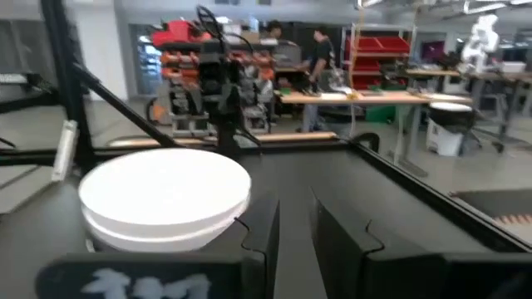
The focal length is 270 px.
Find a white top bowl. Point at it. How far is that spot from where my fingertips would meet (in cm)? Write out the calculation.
Where the fingertips would meet: pixel (294, 197), depth ≈ 10.9 cm
White top bowl: pixel (165, 196), depth ≈ 23.7 cm
Forward = object depth - fingertip depth = 23.7 - 10.9 = 12.8 cm
Right of the fingertips ≈ -10.1 cm
Down from the fingertips ≈ 2.1 cm
Total distance = sqrt(forward^2 + right^2 + down^2) = sqrt(12.8^2 + (-10.1)^2 + 2.1^2) = 16.4 cm
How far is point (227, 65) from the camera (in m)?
0.57
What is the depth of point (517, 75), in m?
2.70
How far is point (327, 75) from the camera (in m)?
3.04
